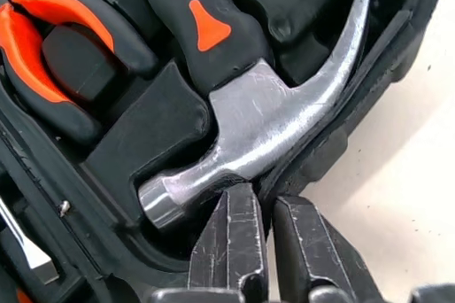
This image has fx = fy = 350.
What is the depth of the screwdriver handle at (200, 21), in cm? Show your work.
Real size: about 2.5 cm
Opposite edges: (175, 36), (234, 3)
Size in the image = sqrt((234 - 175)^2 + (36 - 3)^2) = 68 px
Distance from the camera = focal length * real size / size in the image = 350 * 2.5 / 68 = 12.9 cm
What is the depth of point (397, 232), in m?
0.123
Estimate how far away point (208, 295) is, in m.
0.051
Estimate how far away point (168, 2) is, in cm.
13.4
